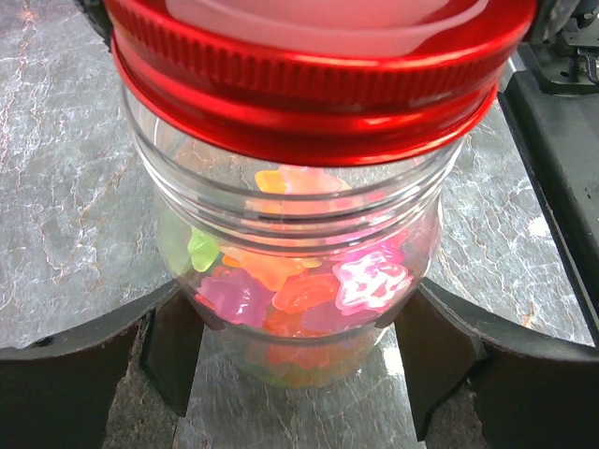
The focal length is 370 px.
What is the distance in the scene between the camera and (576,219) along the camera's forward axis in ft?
0.667

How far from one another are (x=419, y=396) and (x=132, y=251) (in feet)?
0.491

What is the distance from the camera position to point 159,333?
0.307 ft

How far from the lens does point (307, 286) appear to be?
80 millimetres

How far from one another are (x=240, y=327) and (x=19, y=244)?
0.544 feet

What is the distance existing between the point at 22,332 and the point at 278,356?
0.132 meters

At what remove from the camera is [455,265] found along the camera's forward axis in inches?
7.29

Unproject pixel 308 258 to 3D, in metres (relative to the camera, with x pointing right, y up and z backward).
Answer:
(0.001, -0.007, -0.075)

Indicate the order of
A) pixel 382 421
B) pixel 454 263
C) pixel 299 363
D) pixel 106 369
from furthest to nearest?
1. pixel 454 263
2. pixel 382 421
3. pixel 299 363
4. pixel 106 369

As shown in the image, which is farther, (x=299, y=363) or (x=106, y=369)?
(x=299, y=363)

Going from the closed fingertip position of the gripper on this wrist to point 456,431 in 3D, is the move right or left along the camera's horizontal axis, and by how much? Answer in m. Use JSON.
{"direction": "right", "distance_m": 0.037}

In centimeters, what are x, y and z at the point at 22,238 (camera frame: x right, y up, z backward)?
(-14.8, -0.6, -19.0)

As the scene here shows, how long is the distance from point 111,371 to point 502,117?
0.862 feet

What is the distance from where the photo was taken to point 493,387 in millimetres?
66

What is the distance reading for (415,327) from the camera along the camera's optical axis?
0.114m

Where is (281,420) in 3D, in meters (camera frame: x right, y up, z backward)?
(-0.010, -0.078, -0.147)

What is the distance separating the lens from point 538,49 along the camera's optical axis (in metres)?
0.273

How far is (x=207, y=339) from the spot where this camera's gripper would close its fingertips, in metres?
0.055

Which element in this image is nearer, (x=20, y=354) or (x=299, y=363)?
(x=20, y=354)

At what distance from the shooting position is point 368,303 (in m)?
0.088

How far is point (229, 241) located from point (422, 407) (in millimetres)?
79

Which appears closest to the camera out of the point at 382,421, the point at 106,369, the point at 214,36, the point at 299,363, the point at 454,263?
the point at 214,36

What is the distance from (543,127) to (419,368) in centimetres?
20.9

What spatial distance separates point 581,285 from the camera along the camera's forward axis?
0.184 metres

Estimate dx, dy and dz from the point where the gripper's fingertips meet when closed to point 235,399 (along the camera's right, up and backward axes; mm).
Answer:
(-27, -53, -1)

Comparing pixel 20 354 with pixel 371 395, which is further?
pixel 371 395

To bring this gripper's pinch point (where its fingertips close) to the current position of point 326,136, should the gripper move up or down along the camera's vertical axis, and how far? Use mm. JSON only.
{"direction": "up", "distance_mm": 31}
